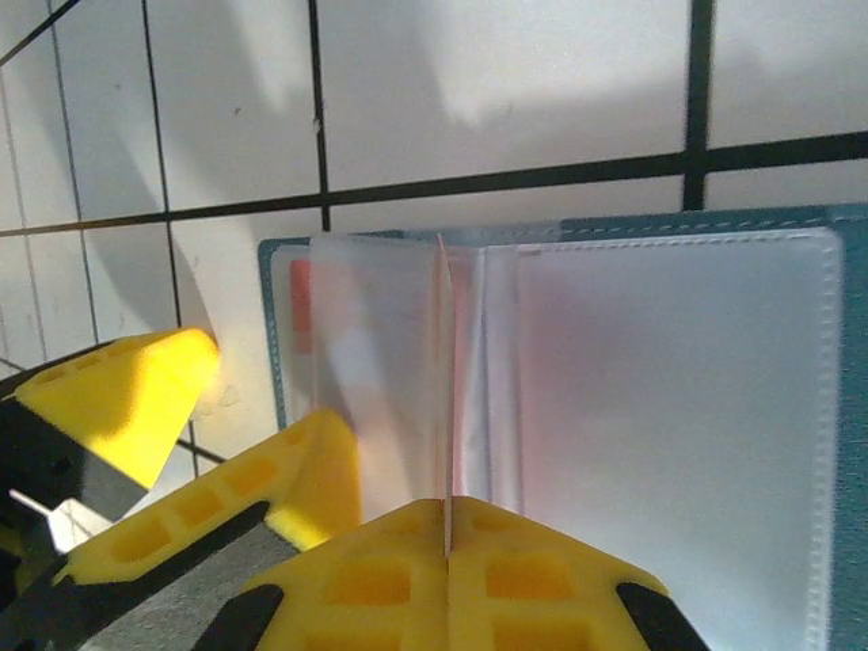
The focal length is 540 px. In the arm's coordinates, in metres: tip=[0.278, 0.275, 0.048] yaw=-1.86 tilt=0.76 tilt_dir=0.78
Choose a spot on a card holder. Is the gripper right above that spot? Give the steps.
Card holder: pixel (705, 228)
Spot straight below the gripper: (547, 466)
Gap right in the picture ≈ 0.032 m
Gap up in the picture ≈ 0.051 m
Picture right, in the arm's axes = (cos(yaw), sin(yaw)) = (cos(-1.86), sin(-1.86)) = (-0.285, -0.958)
Picture up, in the arm's axes = (-sin(yaw), cos(yaw)) = (0.958, -0.285)
Move = gap right × picture right + gap up × picture up = 0.032 × (-0.285, -0.958) + 0.051 × (0.958, -0.285) = (0.040, -0.045) m
Goal = tip + move = (0.278, 0.275) + (0.040, -0.045) = (0.318, 0.230) m
Distance to move = √(0.040² + (-0.045)²) = 0.060 m
Lined up (within 0.02 m)? 0.060 ≥ 0.02, so no
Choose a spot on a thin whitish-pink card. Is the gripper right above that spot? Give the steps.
Thin whitish-pink card: pixel (444, 380)
Spot straight below the gripper: (547, 466)
Gap right in the picture ≈ -0.017 m
Gap up in the picture ≈ 0.020 m
Picture right, in the arm's axes = (cos(yaw), sin(yaw)) = (cos(-1.86), sin(-1.86)) = (-0.285, -0.958)
Picture up, in the arm's axes = (-sin(yaw), cos(yaw)) = (0.958, -0.285)
Move = gap right × picture right + gap up × picture up = -0.017 × (-0.285, -0.958) + 0.020 × (0.958, -0.285) = (0.024, 0.011) m
Goal = tip + move = (0.278, 0.275) + (0.024, 0.011) = (0.302, 0.286) m
Distance to move = √(0.024² + 0.011²) = 0.026 m
Lined up (within 0.02 m)? 0.026 ≥ 0.02, so no
